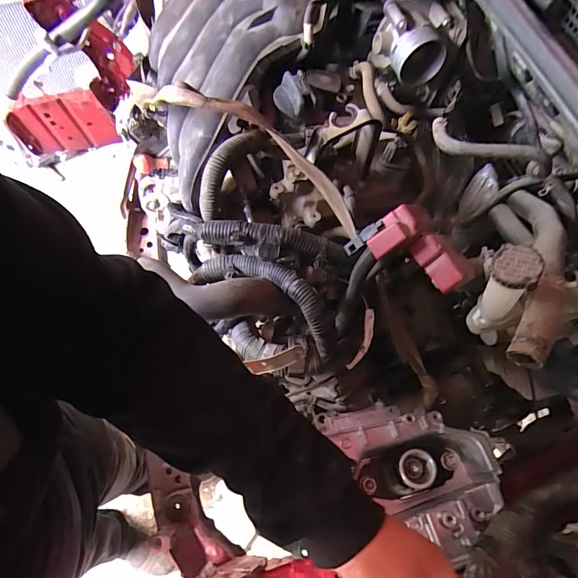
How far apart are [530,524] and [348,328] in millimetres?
295

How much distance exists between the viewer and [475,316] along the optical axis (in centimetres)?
43.1

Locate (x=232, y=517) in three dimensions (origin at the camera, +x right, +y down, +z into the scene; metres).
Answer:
(-0.182, 0.735, 1.198)

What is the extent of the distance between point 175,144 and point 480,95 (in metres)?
0.522

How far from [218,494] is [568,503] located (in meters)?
1.050

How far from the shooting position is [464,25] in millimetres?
512

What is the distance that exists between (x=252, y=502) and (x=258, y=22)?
0.523 metres

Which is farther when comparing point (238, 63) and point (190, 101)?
point (238, 63)

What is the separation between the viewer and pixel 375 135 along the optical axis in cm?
42.8

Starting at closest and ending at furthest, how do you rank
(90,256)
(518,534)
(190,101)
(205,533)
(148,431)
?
(90,256)
(148,431)
(190,101)
(518,534)
(205,533)

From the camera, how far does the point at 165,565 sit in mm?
1123

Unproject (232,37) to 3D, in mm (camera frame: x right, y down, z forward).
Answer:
(-69, -301, 492)

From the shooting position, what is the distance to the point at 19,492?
25.7 centimetres

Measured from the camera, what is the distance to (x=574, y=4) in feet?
1.151

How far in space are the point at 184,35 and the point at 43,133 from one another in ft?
1.786

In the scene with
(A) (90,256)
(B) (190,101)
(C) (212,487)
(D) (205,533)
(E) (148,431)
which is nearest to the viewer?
(A) (90,256)

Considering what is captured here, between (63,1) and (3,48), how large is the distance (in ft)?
4.247

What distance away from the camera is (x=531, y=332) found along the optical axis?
30.7 cm

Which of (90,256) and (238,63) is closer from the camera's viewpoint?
(90,256)

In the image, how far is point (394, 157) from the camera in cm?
49.6

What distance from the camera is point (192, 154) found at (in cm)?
48.1

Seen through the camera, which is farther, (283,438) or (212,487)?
(212,487)

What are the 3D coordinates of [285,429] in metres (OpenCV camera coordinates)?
(-0.004, 0.118, 0.318)
